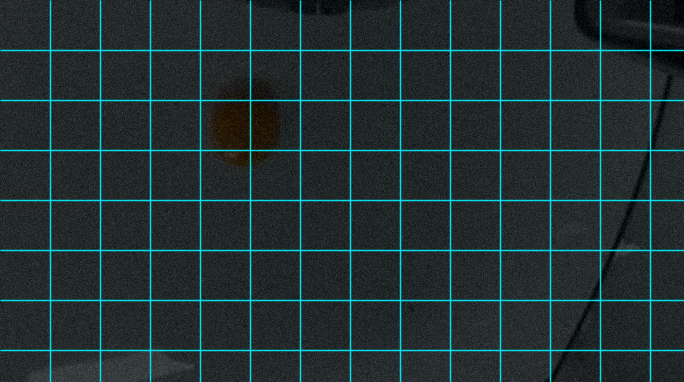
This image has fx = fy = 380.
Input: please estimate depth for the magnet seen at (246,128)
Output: 0.16 meters
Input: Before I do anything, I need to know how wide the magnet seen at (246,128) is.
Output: 0.03 meters
